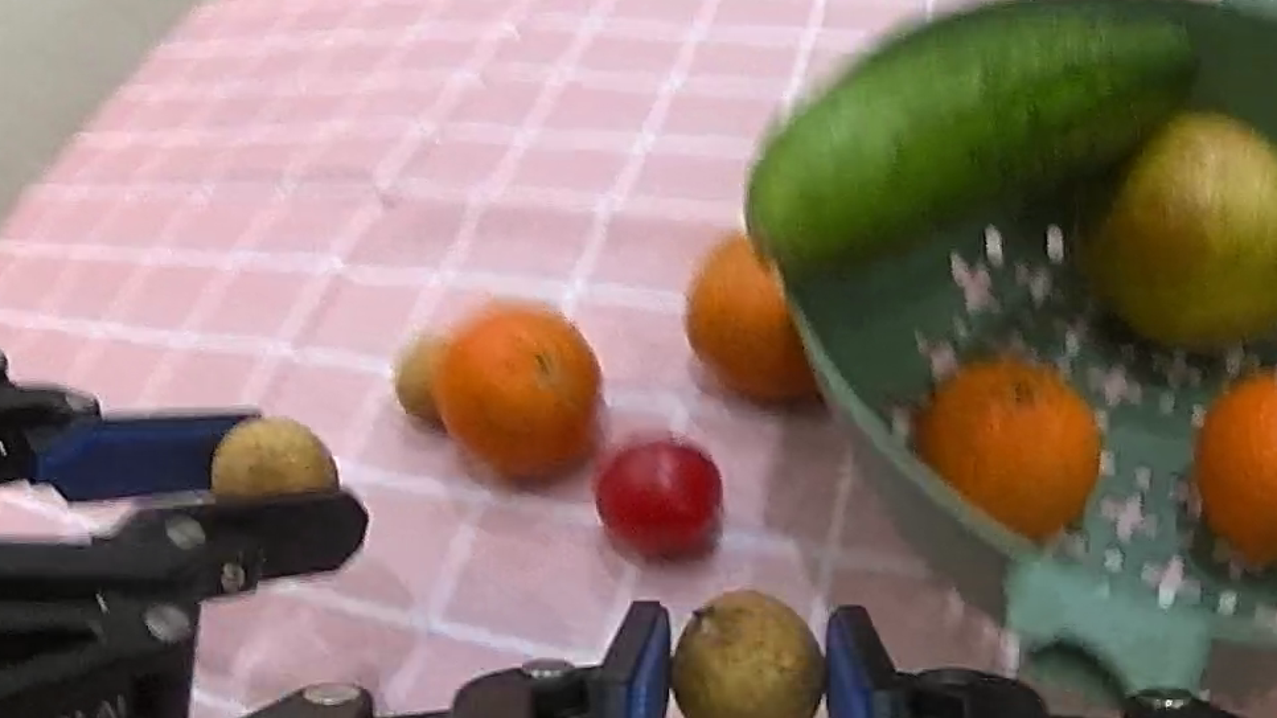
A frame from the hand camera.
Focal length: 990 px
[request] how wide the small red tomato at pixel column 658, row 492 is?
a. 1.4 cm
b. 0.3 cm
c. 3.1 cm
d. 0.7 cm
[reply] c
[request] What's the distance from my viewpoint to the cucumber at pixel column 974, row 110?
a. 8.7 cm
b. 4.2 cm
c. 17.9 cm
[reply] c
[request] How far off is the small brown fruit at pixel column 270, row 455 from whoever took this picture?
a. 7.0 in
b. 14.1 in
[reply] a
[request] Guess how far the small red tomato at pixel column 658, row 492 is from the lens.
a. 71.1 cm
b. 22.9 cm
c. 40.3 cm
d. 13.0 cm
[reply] b
